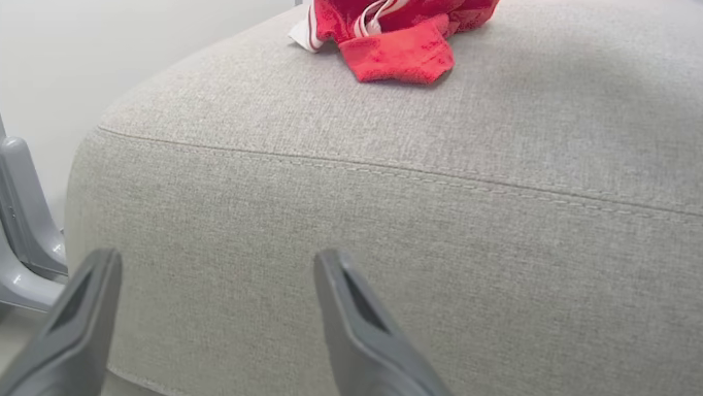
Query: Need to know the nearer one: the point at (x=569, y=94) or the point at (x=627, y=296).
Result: the point at (x=627, y=296)
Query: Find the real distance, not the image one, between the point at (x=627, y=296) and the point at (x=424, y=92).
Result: 155 mm
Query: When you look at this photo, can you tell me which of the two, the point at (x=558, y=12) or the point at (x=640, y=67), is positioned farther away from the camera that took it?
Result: the point at (x=558, y=12)
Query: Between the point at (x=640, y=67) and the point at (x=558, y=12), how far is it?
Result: 134 mm
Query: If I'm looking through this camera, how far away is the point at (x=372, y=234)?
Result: 289 mm
